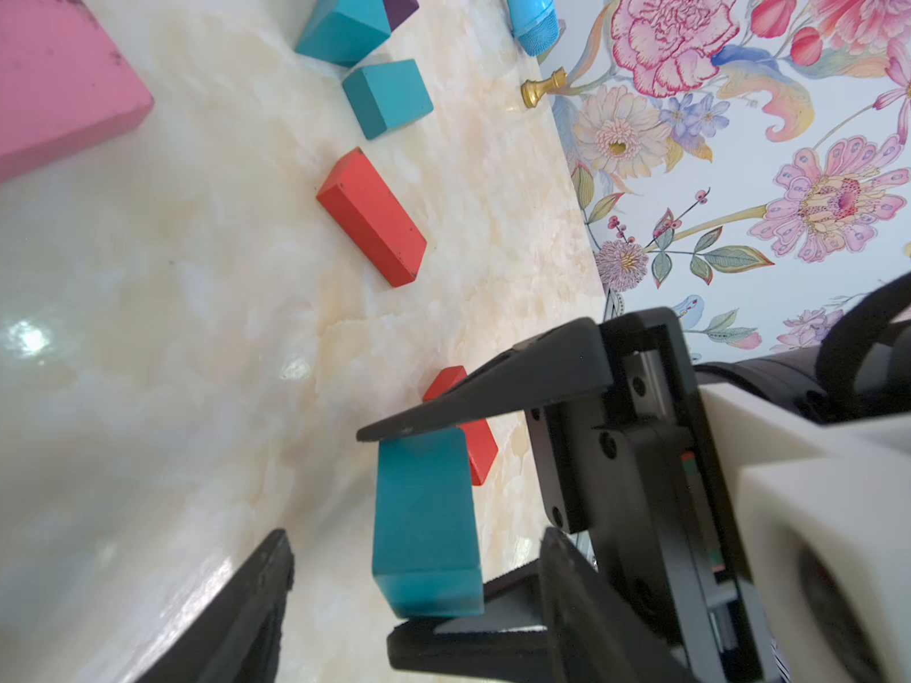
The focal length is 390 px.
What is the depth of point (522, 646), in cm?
10.6
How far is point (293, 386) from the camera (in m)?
0.152
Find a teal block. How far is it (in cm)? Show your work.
Location: (425, 565)
Edges: (374, 531), (474, 520)
Span in pixels = √((474 - 374)² + (531 - 520)²) = 101 px
Actual span ≈ 2.7 cm
Distance from the camera = focal length · actual span / span in pixels = 390 · 2.7 / 101 = 10.4 cm
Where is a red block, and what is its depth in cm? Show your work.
Location: (357, 198)
Edges: (334, 167), (416, 275)
Span in pixels = √((416 - 334)² + (275 - 167)²) = 136 px
Actual span ≈ 6.2 cm
Distance from the camera = focal length · actual span / span in pixels = 390 · 6.2 / 136 = 17.8 cm
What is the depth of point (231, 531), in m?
0.126
